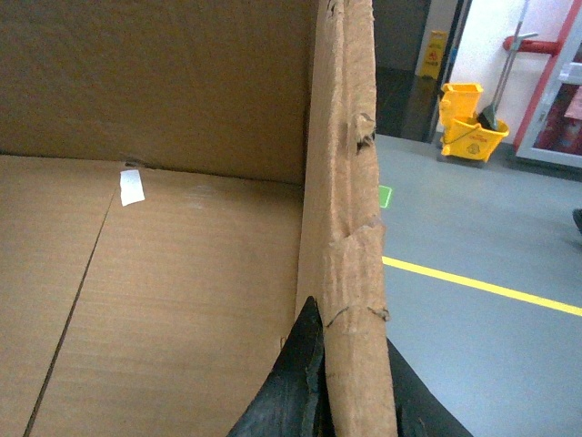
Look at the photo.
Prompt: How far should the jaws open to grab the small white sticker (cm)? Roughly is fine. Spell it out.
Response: Two centimetres.

